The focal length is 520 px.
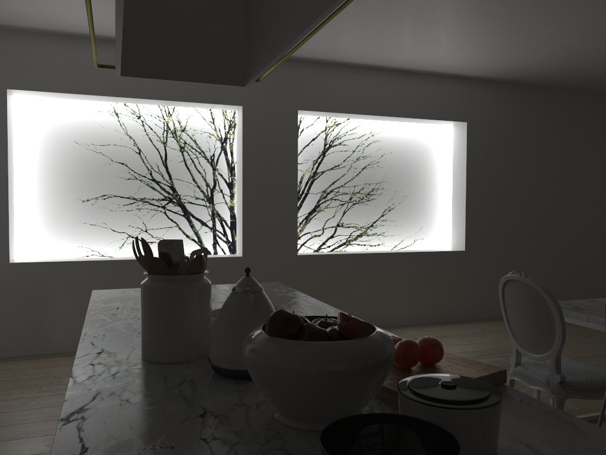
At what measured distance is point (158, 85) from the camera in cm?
415

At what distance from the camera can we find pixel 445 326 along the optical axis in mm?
4922

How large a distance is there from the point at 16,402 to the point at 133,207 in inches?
76.8

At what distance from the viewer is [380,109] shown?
4.82 meters

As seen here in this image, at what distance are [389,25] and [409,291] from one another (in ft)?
8.01

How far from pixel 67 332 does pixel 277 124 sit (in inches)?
92.5

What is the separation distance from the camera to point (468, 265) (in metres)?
5.21

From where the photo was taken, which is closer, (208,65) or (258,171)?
(208,65)

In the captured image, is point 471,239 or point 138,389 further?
point 471,239

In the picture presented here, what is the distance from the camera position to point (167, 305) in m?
1.24

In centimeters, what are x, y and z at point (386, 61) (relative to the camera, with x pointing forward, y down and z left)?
(457, -144, -73)

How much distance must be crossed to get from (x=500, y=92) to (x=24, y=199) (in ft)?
14.8

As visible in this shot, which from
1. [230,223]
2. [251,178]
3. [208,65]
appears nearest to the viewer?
[208,65]

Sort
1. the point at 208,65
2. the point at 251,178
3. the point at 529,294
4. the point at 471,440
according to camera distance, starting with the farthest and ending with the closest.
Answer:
the point at 251,178 > the point at 529,294 > the point at 208,65 > the point at 471,440

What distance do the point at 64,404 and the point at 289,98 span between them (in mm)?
3831

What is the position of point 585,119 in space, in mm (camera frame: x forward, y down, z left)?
(5655, -1164, -3045)

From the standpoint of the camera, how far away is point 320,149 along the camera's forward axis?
5071mm

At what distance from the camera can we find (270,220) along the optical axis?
4499mm

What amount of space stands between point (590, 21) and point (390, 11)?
1.40 meters

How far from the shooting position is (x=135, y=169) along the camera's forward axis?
4500 millimetres

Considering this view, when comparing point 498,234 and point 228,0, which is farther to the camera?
point 498,234

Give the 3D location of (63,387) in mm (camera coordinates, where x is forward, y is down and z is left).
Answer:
(3198, 972, 1462)

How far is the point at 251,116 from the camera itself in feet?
14.5
